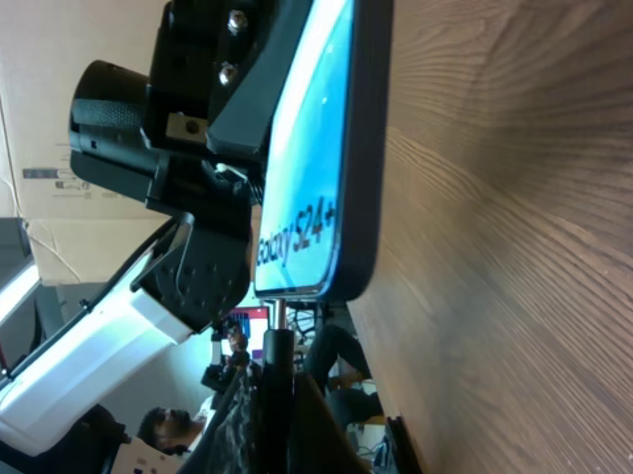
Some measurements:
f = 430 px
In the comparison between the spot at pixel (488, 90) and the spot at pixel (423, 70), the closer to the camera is the spot at pixel (488, 90).
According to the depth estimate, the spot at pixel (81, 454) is 354 millimetres from the camera.
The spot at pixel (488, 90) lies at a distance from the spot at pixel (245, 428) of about 347 millimetres.
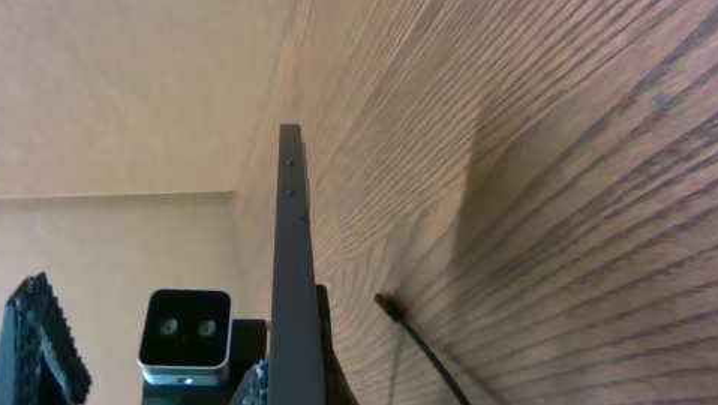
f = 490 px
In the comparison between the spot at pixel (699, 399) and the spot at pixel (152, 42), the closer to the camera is the spot at pixel (699, 399).
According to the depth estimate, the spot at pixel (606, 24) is 170 millimetres from the camera.
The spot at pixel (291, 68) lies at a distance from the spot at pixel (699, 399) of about 424 millimetres.
